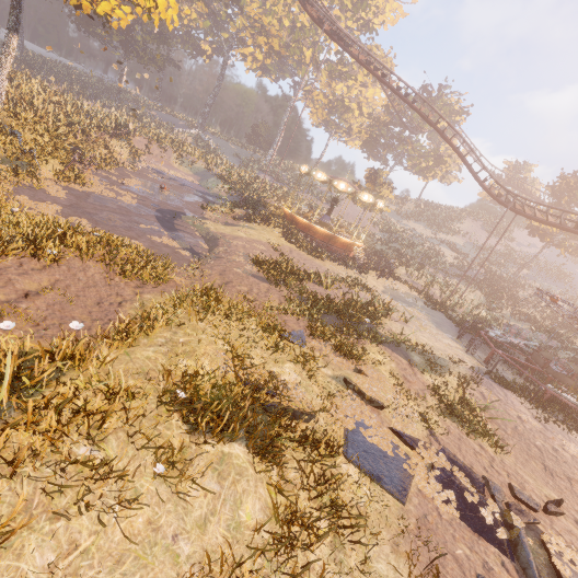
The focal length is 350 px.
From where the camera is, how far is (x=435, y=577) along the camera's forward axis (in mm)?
4893

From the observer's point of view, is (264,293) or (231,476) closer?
(231,476)

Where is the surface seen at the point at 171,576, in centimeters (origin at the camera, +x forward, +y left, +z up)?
(360, 127, -312)

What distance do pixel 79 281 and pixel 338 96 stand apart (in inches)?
2461

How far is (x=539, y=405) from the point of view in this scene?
1406cm

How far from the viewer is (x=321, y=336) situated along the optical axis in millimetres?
11078

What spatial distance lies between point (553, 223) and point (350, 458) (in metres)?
28.3

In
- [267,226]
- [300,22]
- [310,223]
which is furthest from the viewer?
[300,22]

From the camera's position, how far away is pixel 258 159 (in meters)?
62.9

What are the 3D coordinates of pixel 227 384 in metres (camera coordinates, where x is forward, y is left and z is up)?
(6.00, 1.08, -1.68)

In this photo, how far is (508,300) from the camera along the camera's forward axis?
39.8 m

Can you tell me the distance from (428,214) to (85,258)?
6853cm

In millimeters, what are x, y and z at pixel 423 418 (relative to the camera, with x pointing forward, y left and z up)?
(9187, -3516, -3431)

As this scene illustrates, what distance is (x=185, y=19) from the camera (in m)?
58.3

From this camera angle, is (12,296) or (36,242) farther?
(36,242)

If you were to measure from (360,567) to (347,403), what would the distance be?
3904 millimetres

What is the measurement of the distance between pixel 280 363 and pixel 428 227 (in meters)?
59.7

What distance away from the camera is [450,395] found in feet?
37.0

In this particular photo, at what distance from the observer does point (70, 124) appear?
26.0m

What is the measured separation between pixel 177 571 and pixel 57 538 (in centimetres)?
131

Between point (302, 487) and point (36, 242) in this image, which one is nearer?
point (302, 487)

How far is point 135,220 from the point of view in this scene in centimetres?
1551

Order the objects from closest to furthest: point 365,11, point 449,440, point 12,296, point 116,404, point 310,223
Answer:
point 116,404
point 12,296
point 449,440
point 310,223
point 365,11
